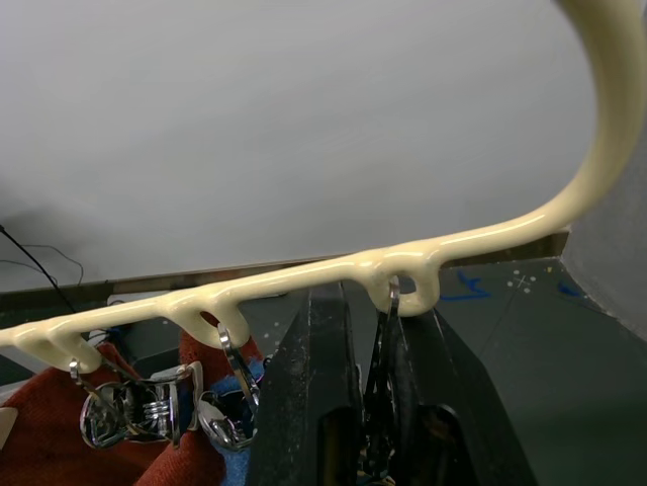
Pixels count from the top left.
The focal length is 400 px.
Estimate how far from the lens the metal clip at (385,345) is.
Roughly 7.8 centimeters.
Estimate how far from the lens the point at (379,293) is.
Roughly 7.7 centimeters.
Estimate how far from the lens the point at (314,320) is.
Roughly 7.6 centimeters.
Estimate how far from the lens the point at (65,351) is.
Roughly 9.8 centimeters.
